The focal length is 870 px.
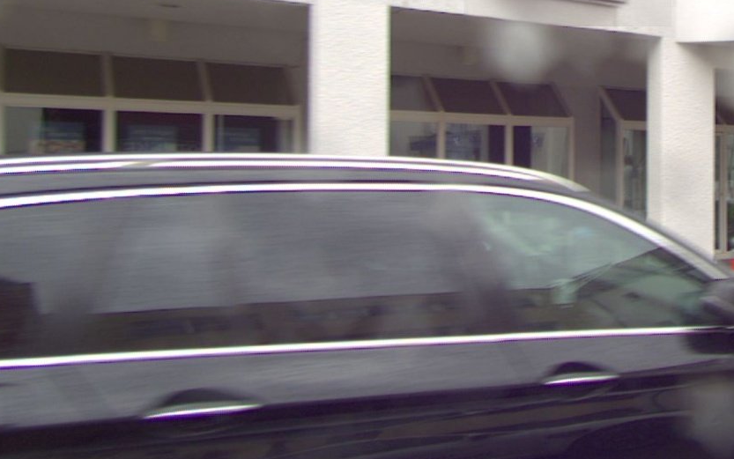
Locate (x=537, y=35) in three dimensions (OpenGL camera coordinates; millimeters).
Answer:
(2151, 2359, -10709)

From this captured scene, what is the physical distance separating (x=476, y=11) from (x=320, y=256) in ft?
20.1

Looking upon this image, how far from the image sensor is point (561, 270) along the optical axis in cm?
324

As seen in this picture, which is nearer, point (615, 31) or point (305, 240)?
point (305, 240)

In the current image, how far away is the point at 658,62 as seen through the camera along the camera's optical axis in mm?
9540

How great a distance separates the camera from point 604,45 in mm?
11285

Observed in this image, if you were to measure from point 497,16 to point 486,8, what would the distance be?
64 centimetres

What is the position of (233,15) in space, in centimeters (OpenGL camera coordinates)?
(-151, 239, -1044)

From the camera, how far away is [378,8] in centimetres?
835

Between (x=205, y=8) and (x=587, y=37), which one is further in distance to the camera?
(x=587, y=37)

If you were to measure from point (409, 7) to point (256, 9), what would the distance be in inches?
66.4

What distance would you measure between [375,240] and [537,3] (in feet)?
23.1

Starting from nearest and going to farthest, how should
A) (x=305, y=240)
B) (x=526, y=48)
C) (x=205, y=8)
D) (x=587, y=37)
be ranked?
(x=305, y=240), (x=205, y=8), (x=587, y=37), (x=526, y=48)

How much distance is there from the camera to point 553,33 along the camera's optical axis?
10.4m

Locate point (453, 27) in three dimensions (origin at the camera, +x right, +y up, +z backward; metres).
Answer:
(1.04, 2.33, -10.32)

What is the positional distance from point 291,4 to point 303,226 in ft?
20.2

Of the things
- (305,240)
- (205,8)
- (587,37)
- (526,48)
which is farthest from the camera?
(526,48)

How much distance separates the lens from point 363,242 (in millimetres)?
2484

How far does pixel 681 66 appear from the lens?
963cm

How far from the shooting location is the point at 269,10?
9.58 m

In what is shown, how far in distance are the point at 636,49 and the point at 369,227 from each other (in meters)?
10.2

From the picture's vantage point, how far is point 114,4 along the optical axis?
10011 mm
